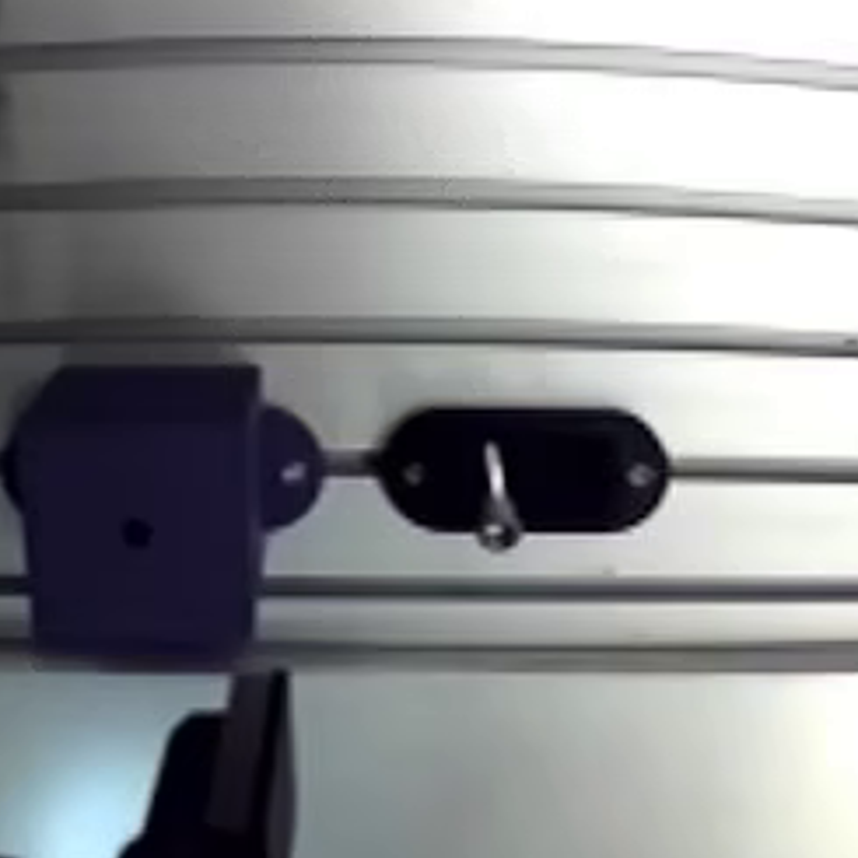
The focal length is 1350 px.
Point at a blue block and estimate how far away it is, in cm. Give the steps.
Location: (141, 555)
Edge pixels: (19, 516), (260, 516)
Size in pixels = 260 − 19 = 241 px
Actual size ≈ 7.9 cm
Distance from the camera = focal length × actual size ÷ size in pixels = 1350 × 7.9 ÷ 241 = 44.3 cm
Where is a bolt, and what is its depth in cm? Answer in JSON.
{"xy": [502, 502], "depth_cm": 45.4}
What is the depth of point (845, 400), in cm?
48.6
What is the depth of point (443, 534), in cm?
50.3
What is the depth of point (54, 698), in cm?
51.6
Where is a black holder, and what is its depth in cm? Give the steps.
Location: (607, 467)
Edge pixels: (372, 476), (670, 476)
Size in pixels = 670 − 372 = 298 px
Actual size ≈ 10.8 cm
Distance from the camera = focal length × actual size ÷ size in pixels = 1350 × 10.8 ÷ 298 = 48.9 cm
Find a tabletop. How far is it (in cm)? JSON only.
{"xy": [660, 218], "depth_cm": 46.0}
